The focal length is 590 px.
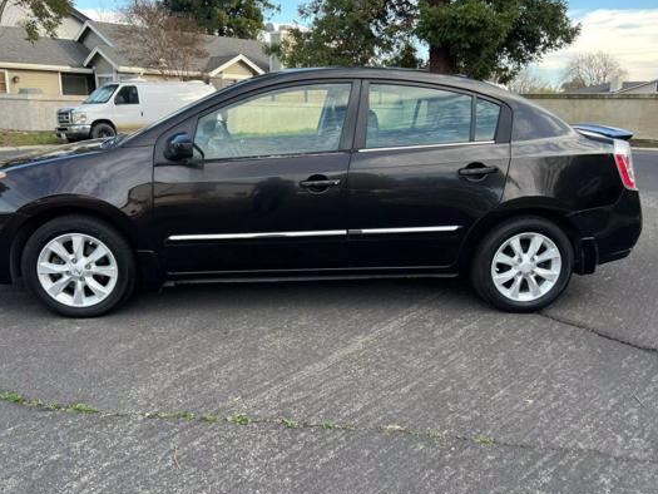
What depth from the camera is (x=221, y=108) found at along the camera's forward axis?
156 inches

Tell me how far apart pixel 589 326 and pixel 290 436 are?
2369 millimetres

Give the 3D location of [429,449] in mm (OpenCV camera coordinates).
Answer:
(448, 905, 2641)

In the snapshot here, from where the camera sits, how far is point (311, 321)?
404cm

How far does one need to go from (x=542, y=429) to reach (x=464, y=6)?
18.5 meters

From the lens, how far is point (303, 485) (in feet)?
7.86

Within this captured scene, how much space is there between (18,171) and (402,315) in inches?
110

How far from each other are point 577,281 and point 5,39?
3417cm

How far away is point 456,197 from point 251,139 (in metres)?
1.45

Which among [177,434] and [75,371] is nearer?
[177,434]

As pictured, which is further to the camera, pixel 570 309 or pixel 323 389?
pixel 570 309

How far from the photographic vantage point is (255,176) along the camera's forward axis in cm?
388

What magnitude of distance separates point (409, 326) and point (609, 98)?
90.3 ft

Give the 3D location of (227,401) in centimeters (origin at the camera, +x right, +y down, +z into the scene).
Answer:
(-52, 79, 300)

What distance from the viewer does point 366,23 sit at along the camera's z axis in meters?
20.4

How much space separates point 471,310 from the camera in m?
4.29

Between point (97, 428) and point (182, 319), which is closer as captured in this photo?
point (97, 428)

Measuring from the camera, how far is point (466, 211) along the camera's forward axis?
160 inches

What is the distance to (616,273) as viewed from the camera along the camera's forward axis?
517 cm

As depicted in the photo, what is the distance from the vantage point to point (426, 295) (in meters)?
4.60

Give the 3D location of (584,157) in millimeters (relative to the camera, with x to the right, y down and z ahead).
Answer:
(1779, -624, 4136)

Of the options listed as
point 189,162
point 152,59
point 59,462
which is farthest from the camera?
point 152,59

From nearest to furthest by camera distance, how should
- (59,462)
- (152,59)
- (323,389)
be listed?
(59,462) → (323,389) → (152,59)
